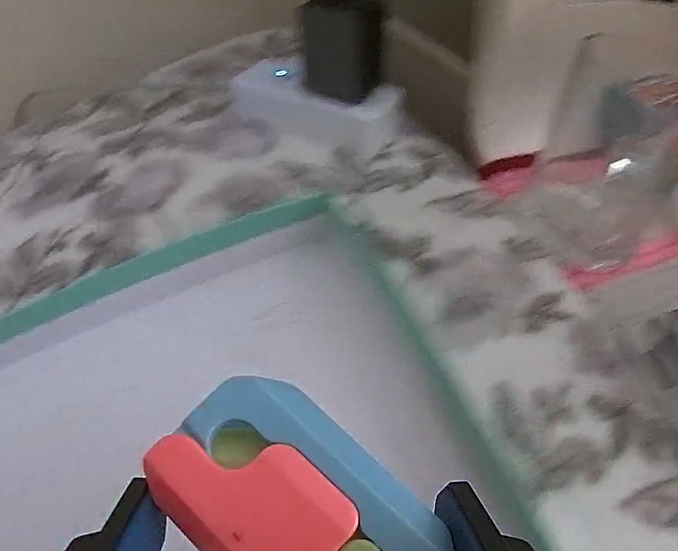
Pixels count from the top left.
Q1. Please compute the straight-line distance between the spot at <665, 369> and the pink-blue block at <303, 532>.
A1. 220 mm

Q2. Compared with the pink-blue block at <303, 532>, is the spot at <72, 26> farther from the camera? Return a boolean.
A2. true

Q3. Which one's nearer, the spot at <7, 426> or the spot at <149, 21>?
A3. the spot at <7, 426>

Q4. Distance of the spot at <207, 543> from camera < 200 mm? Return a boolean.
A4. true

Q5. Quick one: the spot at <665, 369> or the spot at <45, 134>, which is farther out from the camera?
A5. the spot at <45, 134>

